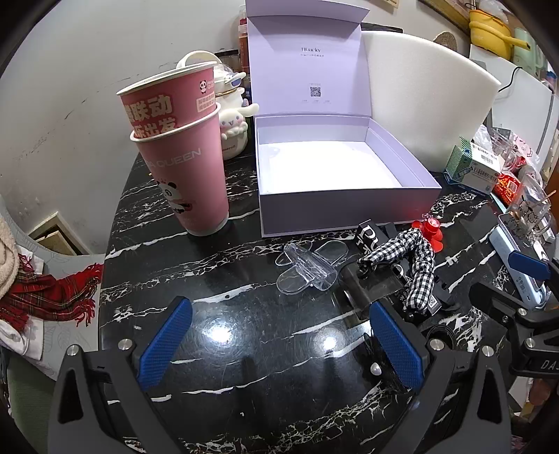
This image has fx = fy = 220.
Input: Report the point-to-point distance between the black marble table at (245, 349) and the white figurine at (234, 129).
Output: About 0.282 m apart.
Input: How much distance separates the camera from the point at (347, 309)?
Output: 0.180 m from the camera.
Input: Identify the one closer to the camera: the white figurine at (234, 129) or the black marble table at (245, 349).
Output: The black marble table is nearer.
Input: Say the depth of the point at (226, 398).
Output: Approximately 0.132 m.
Input: Has the black-and-white checked scrunchie at (416, 265) got more than 0.38 m of space between it and the camera?
Output: no
Input: What's the camera depth reading for the point at (196, 179)?
Output: 0.176 m, roughly.
Input: Looking at this photo, would you say the point at (409, 167) is nearer to the camera than the point at (167, 102)?
Output: no
